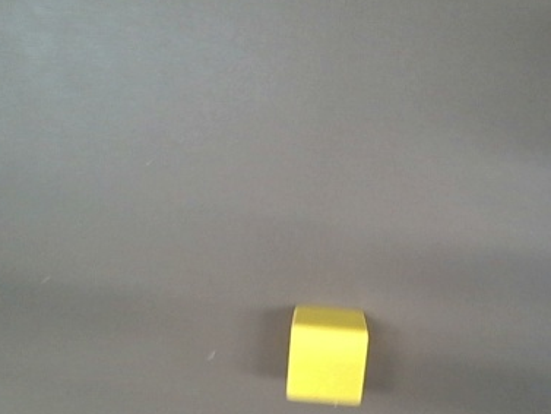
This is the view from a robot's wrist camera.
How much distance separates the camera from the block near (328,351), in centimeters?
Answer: Maybe 36.7cm.
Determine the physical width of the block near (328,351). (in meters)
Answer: About 0.049m, judging by the image.
